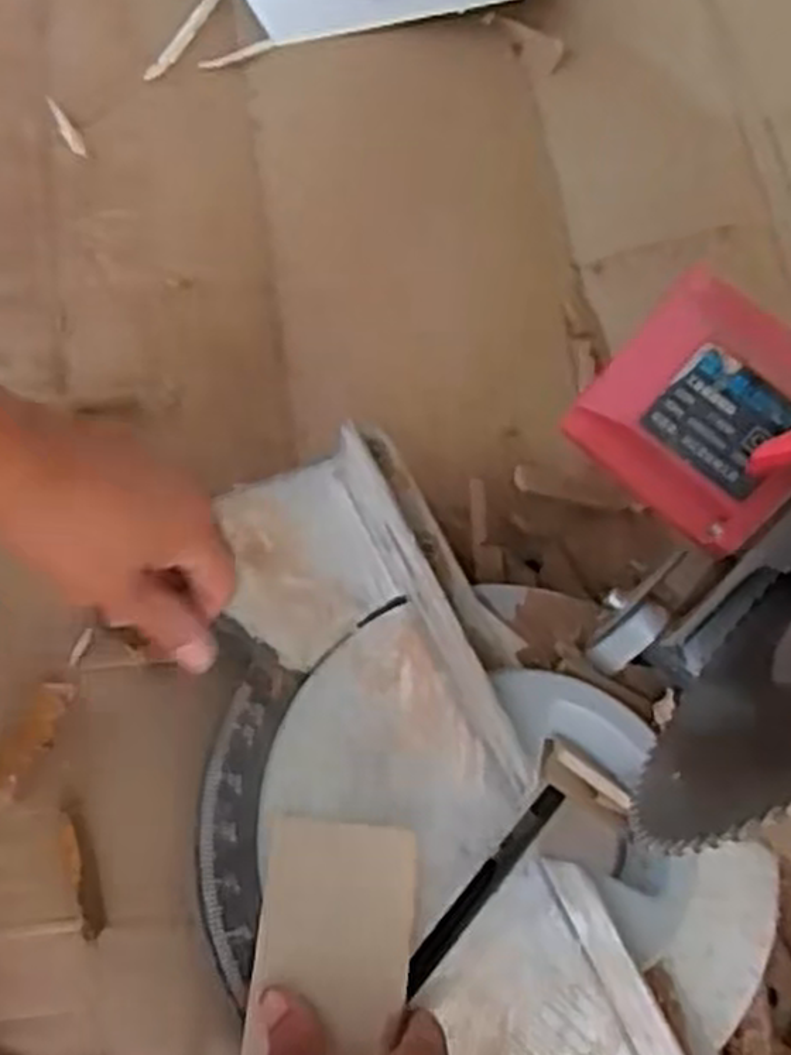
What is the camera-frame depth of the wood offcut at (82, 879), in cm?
55.6
